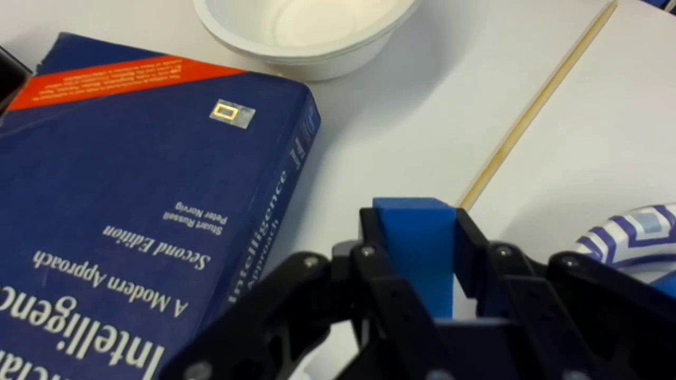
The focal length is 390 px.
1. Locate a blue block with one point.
(422,253)
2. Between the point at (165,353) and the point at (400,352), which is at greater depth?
the point at (165,353)
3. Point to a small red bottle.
not found
